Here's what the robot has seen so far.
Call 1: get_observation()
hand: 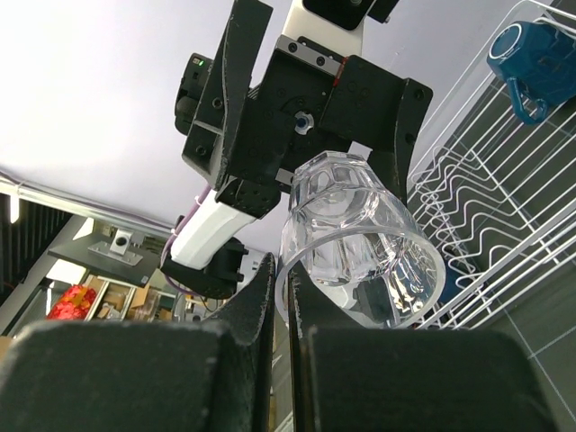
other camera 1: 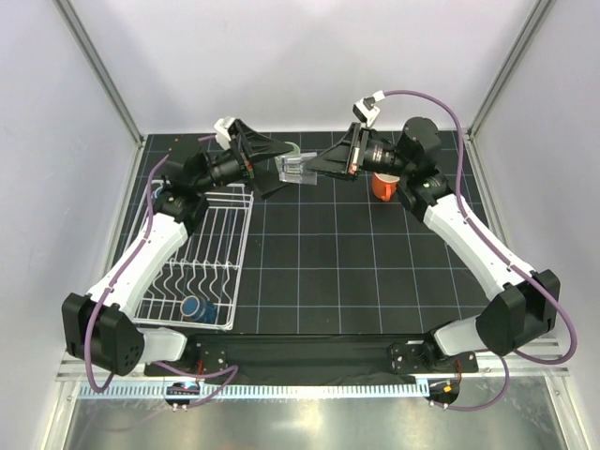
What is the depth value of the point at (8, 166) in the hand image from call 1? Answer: 79.8 centimetres
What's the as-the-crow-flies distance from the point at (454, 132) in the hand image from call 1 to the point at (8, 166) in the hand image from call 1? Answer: 98.0 centimetres
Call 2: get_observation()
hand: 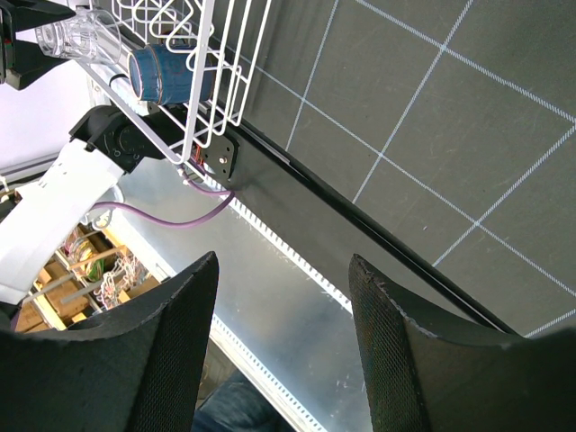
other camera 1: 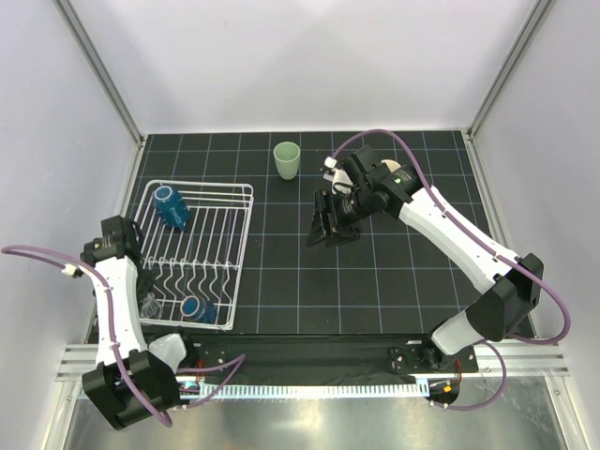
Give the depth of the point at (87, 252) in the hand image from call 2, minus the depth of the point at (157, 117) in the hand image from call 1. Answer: 259.0 centimetres
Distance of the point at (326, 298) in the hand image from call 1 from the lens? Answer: 9.4 centimetres
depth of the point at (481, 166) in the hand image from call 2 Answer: 29.3 centimetres
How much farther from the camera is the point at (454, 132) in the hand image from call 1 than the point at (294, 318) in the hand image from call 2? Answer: 12.4 centimetres
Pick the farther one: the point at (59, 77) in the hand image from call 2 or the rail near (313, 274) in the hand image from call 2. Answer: the point at (59, 77) in the hand image from call 2
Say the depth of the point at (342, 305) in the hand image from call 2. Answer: 48.5 centimetres
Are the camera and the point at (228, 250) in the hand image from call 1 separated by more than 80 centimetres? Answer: no
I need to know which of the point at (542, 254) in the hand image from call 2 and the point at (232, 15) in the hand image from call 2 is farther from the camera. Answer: the point at (232, 15) in the hand image from call 2
